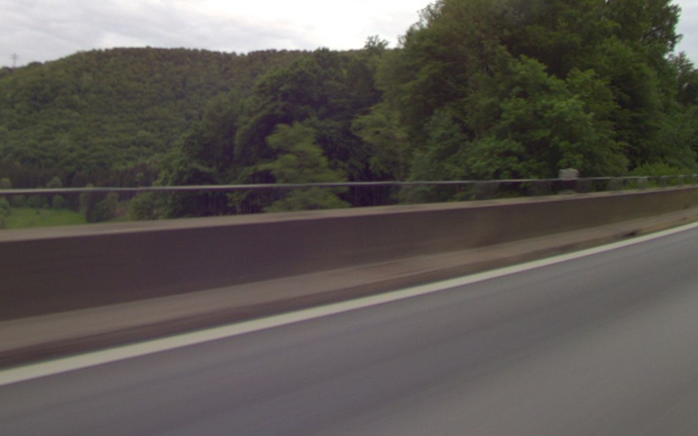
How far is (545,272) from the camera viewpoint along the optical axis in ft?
33.4

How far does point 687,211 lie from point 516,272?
14.8 metres

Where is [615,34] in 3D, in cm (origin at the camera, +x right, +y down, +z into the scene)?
(2920, -1998, 7675)

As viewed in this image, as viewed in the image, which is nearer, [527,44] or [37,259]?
[37,259]

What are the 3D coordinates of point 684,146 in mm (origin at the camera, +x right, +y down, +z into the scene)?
(31616, -6918, 68132)

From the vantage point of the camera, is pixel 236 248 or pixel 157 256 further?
pixel 236 248

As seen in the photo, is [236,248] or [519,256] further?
[519,256]

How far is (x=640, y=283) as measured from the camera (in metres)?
9.48

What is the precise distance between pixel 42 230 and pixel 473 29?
59663mm

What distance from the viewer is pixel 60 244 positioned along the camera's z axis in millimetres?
5603

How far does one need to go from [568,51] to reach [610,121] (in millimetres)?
8422

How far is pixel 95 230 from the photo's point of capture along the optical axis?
19.7ft

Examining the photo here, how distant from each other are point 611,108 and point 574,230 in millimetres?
48055

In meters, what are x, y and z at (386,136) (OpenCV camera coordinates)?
(3.68, -8.14, 67.88)

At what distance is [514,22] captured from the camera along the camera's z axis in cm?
6564

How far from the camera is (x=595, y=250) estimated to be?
42.5ft

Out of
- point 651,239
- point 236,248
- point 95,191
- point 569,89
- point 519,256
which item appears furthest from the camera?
point 569,89

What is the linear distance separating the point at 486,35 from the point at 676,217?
153 feet

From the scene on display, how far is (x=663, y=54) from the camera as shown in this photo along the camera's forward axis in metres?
82.2

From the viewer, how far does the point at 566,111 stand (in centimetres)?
5417

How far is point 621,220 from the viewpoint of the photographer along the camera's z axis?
17.6m

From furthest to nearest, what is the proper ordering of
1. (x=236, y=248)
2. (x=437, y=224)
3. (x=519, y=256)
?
1. (x=519, y=256)
2. (x=437, y=224)
3. (x=236, y=248)

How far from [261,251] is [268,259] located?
4.9 inches
